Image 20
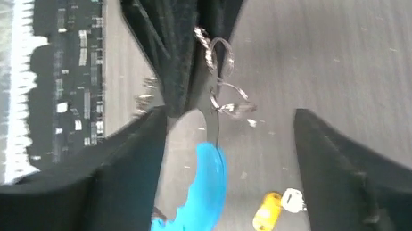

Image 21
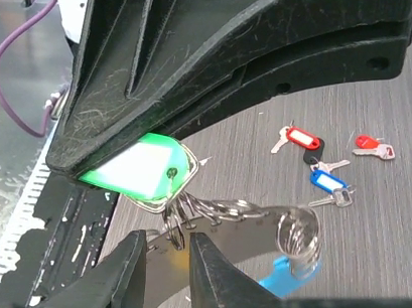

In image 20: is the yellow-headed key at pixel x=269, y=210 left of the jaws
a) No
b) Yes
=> a
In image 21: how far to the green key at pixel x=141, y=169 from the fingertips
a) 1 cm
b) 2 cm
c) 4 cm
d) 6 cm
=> c
